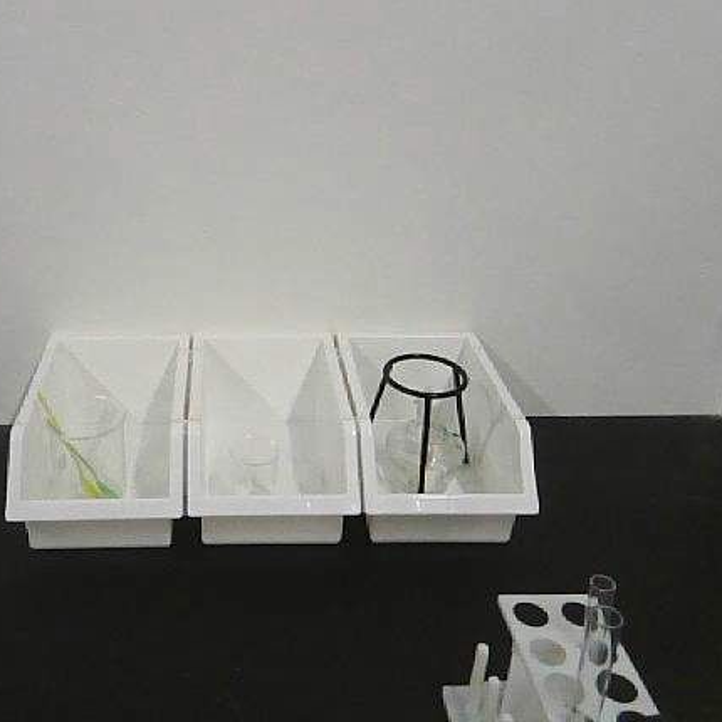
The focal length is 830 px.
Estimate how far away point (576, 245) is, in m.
0.888
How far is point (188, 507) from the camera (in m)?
0.729
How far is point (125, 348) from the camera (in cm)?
90.5
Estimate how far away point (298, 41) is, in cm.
79.0
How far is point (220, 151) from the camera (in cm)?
83.3
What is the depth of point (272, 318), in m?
0.909
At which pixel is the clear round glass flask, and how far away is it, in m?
(444, 459), 0.885 m
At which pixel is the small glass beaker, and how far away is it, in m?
(254, 459), 0.880 m
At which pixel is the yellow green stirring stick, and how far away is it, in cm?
(94, 487), 82.6 cm
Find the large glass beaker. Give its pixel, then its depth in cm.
(81, 434), 93.2 cm
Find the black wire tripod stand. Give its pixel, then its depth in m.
(387, 380), 0.917 m
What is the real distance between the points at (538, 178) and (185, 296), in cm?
39.0
